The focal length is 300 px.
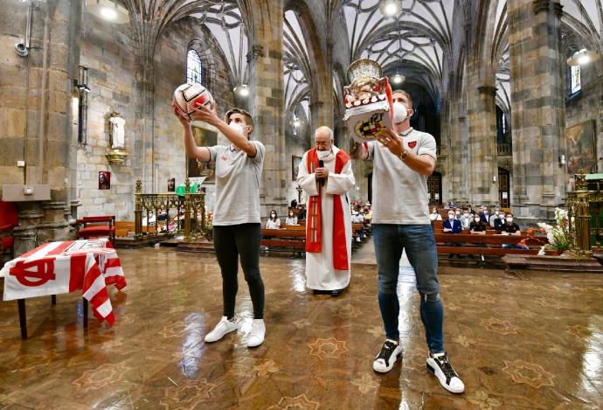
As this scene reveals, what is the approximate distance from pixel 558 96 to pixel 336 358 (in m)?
9.60

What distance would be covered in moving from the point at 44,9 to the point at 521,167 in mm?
11413

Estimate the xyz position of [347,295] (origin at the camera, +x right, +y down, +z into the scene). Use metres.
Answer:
(0.54, 1.07, 3.55)

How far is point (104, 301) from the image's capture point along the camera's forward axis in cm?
265

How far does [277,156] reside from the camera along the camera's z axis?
11180 mm

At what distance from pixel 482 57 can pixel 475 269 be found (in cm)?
1495

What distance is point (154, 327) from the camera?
2.69m

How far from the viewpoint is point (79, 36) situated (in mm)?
6168

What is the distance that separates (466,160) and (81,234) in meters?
18.8

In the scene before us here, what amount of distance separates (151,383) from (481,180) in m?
16.9

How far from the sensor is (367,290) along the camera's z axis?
373 cm

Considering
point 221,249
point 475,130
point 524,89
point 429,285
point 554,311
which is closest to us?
point 429,285

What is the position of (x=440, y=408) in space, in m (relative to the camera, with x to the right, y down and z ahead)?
(0.74, 1.08, 1.60)

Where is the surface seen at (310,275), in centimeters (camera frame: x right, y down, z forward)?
(11, 86, 367)

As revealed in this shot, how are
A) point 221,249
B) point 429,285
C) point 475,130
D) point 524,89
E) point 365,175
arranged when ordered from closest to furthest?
point 429,285, point 221,249, point 524,89, point 475,130, point 365,175

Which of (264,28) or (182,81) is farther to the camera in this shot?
(182,81)

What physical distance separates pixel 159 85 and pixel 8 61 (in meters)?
10.9

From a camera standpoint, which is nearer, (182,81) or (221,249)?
(221,249)

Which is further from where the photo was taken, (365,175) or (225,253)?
(365,175)

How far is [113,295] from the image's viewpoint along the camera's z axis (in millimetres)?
3578

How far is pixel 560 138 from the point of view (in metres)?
8.10

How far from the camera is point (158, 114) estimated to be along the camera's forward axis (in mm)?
15102

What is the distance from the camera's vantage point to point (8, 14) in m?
5.15
